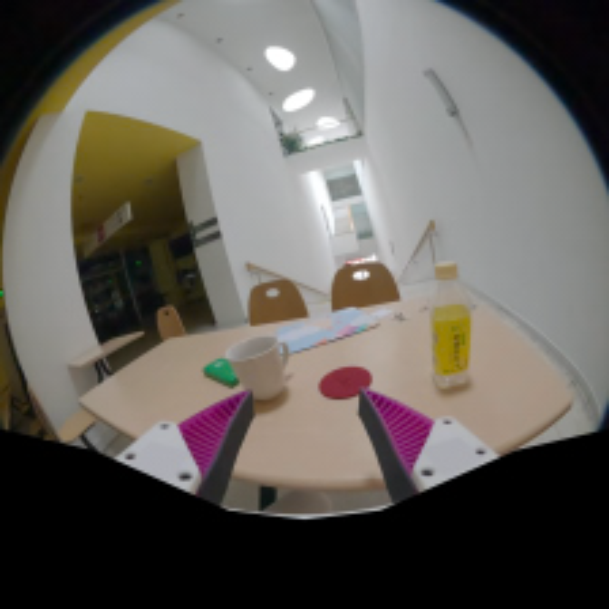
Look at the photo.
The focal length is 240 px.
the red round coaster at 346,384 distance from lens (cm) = 37
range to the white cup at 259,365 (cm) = 36
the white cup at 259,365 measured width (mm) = 84
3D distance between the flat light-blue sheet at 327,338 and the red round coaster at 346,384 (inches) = 8
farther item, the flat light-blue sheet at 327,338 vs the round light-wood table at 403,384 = flat light-blue sheet
